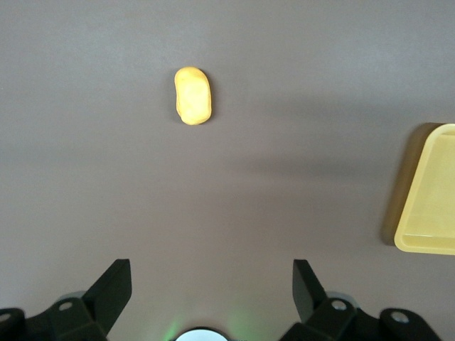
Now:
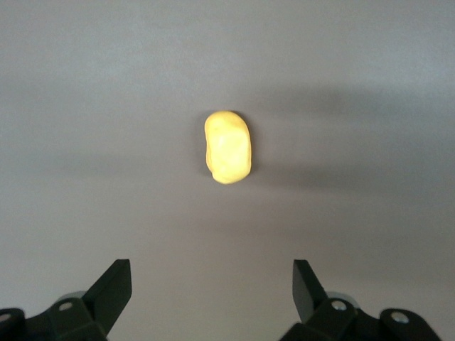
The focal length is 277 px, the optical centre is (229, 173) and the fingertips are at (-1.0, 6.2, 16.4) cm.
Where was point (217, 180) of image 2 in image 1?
[185, 121]
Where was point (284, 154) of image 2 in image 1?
[237, 103]
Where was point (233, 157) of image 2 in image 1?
[197, 101]
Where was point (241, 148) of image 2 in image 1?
[203, 95]
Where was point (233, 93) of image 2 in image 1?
[197, 54]
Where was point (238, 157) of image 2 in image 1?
[201, 102]
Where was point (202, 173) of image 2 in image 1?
[173, 120]
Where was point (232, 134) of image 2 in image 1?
[195, 83]
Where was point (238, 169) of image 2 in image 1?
[201, 112]
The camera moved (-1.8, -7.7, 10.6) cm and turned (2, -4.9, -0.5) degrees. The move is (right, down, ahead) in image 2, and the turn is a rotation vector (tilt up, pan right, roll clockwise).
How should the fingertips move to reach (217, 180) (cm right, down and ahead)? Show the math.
In image 1: (185, 121)
Lens distortion: small
With the camera's turn undone = (185, 121) rotated by (-2, 4.9, 0.5) degrees = (210, 131)
Disparity in y = 131 - 180 = -49 px
Pixels from centre = 131 - 173 = -42 px
Depth = (focal length * move down - pixels from centre * move ahead) / disparity = (277 * (-7.7) - (-42) * 10.6) / (-49) = (-2132.9 - (-445.2)) / (-49) = -1687.7 / (-49) = 34.4 cm
Right of the camera = (x - centre x) * depth / focal length = (217 - 229) * 34.4 / 277 = -1.5 cm
Down from the camera = (y - centre y) * depth / focal length = (180 - 173) * 34.4 / 277 = 0.9 cm
From the fingertips = (right, down, depth) - fingertips = (-1.5, 0.9, 34.4) - (-1.0, 6.2, 16.4) = (-0.5, -5.3, 18.0) cm
If I closed now, would that point be between the fingertips? no
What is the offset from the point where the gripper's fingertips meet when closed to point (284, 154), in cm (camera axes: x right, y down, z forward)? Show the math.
In image 1: (237, 103)
Lens distortion: small
With the camera's turn undone = (237, 103) rotated by (-2, 4.9, 0.5) degrees = (261, 113)
Disparity in y = 113 - 154 = -41 px
Pixels from centre = 113 - 173 = -60 px
Depth = (focal length * move down - pixels from centre * move ahead) / disparity = (277 * (-7.7) - (-60) * 10.6) / (-41) = (-2132.9 - (-636)) / (-41) = -1496.9 / (-41) = 36.5 cm
Right of the camera = (x - centre x) * depth / focal length = (284 - 229) * 36.5 / 277 = 7.2 cm
Down from the camera = (y - centre y) * depth / focal length = (154 - 173) * 36.5 / 277 = -2.5 cm
From the fingertips = (right, down, depth) - fingertips = (7.2, -2.5, 36.5) - (-1.0, 6.2, 16.4) = (8.2, -8.7, 20.1) cm
If I closed now, would that point be between the fingertips? no
